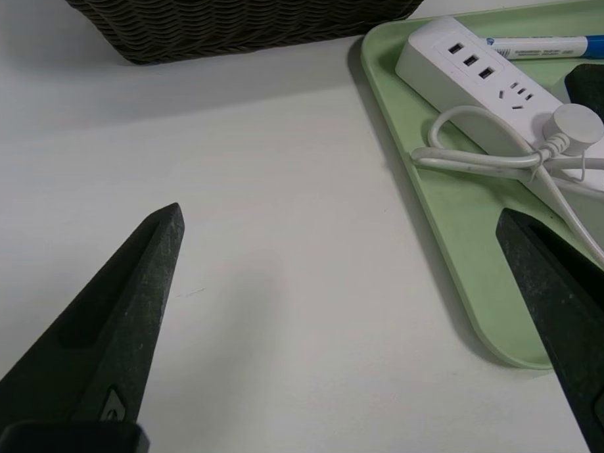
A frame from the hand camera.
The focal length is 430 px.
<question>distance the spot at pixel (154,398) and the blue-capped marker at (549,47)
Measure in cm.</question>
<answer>Approximately 36.8cm.</answer>
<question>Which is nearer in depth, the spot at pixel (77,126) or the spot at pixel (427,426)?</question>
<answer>The spot at pixel (427,426) is closer to the camera.</answer>
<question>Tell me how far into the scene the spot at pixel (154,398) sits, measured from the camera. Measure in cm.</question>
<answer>That's 21.4cm.</answer>
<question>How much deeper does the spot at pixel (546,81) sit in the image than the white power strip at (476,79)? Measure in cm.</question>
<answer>That's about 4.7cm.</answer>
